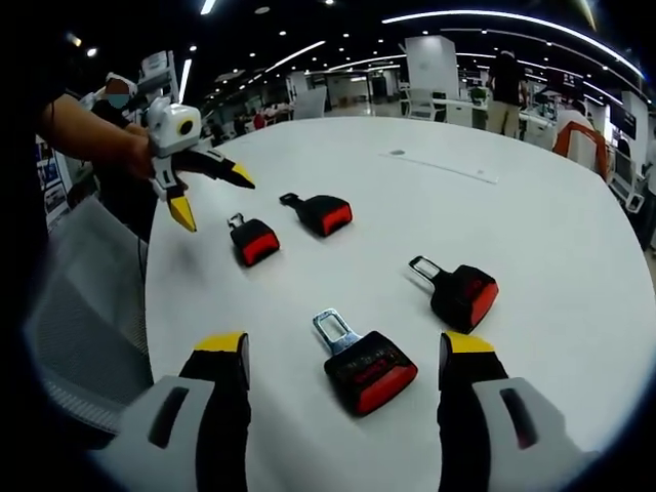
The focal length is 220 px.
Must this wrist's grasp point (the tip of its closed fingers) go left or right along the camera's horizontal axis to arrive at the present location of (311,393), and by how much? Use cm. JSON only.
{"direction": "left", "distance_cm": 2.1}

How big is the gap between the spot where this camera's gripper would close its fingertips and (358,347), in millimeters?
15

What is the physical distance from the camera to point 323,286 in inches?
8.34

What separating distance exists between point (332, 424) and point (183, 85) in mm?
6758

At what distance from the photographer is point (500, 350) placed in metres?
0.119

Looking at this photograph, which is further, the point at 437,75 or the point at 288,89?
the point at 288,89

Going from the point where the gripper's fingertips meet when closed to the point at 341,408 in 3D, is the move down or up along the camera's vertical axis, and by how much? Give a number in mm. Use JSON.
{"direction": "down", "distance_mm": 53}

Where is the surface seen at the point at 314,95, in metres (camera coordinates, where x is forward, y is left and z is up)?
(1.456, 0.164, 1.176)

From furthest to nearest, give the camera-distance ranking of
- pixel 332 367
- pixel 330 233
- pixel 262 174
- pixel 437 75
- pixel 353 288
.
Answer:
1. pixel 437 75
2. pixel 262 174
3. pixel 330 233
4. pixel 353 288
5. pixel 332 367

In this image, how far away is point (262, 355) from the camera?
0.519 feet

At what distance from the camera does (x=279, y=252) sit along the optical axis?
0.266 metres

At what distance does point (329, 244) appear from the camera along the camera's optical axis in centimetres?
26.5

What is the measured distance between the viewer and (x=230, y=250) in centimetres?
28.9

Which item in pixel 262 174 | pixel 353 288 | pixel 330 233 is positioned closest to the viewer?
pixel 353 288

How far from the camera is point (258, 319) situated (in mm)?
189

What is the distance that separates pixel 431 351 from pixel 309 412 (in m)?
0.101

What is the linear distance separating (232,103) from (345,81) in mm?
3470

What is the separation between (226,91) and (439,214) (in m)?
7.119

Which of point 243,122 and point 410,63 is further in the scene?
point 243,122

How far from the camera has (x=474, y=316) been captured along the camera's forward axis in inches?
5.19

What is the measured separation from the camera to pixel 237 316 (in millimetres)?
194

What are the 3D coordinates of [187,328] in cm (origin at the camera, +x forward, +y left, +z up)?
(18.4, 16.3, -9.6)

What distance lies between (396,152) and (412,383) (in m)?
0.536

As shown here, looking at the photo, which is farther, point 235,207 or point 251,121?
point 251,121

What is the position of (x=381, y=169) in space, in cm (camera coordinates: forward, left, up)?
(43.8, -10.1, 15.4)

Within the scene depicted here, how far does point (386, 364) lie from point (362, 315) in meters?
0.065

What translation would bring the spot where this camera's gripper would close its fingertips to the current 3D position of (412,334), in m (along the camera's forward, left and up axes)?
(0.029, -0.058, -0.013)
